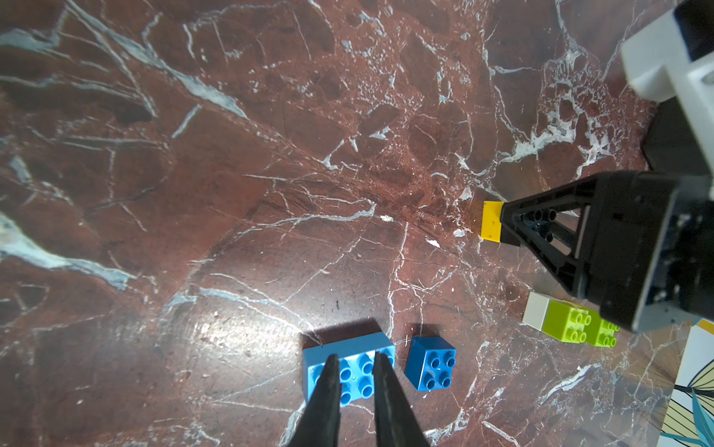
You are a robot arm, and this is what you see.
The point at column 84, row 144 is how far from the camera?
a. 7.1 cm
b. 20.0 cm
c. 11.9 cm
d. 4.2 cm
c
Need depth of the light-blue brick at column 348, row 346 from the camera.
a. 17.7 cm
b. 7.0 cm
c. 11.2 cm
a
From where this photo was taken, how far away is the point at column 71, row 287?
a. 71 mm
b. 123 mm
b
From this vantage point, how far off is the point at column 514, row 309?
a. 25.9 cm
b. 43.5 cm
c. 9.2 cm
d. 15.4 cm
a
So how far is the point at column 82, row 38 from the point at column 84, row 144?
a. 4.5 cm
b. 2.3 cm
a
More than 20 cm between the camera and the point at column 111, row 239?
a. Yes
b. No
b
